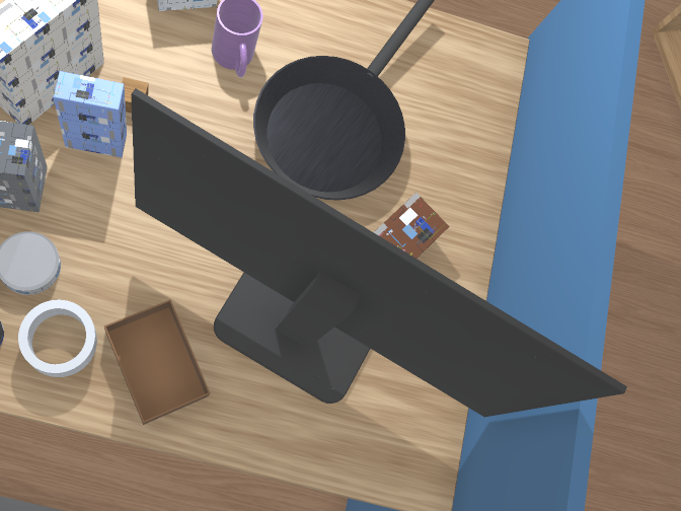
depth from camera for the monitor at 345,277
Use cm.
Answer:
92.1 centimeters.
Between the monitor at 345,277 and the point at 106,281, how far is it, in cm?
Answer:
41.5 centimeters.
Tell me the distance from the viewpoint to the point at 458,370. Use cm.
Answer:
101.0 centimeters.
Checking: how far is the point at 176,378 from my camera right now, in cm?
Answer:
114.1 centimeters.
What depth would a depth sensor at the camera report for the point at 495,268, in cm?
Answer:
129.0 centimeters.
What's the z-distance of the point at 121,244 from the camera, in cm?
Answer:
117.5 centimeters.
